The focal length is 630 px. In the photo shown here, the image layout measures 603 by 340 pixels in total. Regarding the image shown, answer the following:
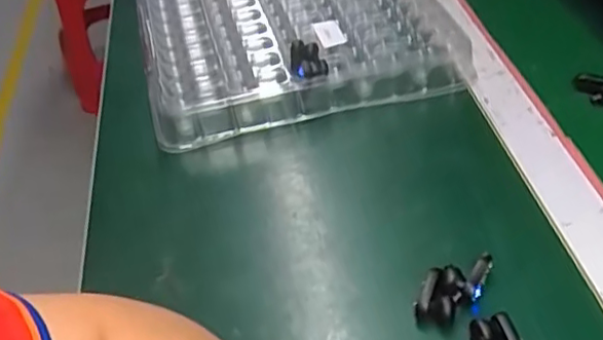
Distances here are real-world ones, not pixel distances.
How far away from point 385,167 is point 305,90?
9.0 cm

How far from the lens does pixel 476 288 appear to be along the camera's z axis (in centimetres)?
35.5

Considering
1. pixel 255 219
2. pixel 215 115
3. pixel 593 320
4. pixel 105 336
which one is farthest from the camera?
pixel 215 115

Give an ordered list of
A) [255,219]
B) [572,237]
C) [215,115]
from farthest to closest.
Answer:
1. [215,115]
2. [255,219]
3. [572,237]

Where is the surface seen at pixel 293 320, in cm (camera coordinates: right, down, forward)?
(-0.5, 8.7, 36.1)

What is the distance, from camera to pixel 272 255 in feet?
1.316

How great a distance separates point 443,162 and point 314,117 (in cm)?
10.8

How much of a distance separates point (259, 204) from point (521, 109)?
217 millimetres

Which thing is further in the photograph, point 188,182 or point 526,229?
point 188,182

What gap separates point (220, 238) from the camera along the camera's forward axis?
0.417 m

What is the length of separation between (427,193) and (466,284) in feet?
0.290

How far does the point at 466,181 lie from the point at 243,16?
0.659m

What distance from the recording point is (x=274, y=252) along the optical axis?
1.320 feet

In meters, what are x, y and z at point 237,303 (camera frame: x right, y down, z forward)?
(-0.038, 0.079, 0.373)

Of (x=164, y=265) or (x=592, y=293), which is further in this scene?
(x=164, y=265)

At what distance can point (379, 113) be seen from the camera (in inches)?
19.57

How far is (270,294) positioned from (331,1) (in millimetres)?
776

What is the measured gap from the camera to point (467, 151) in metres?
0.450

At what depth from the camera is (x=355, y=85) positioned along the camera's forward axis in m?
0.491

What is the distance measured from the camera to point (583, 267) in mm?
368

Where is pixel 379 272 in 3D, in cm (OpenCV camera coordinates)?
(4.7, 6.2, 38.0)

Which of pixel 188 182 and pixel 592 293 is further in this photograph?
pixel 188 182

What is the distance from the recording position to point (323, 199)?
434 mm
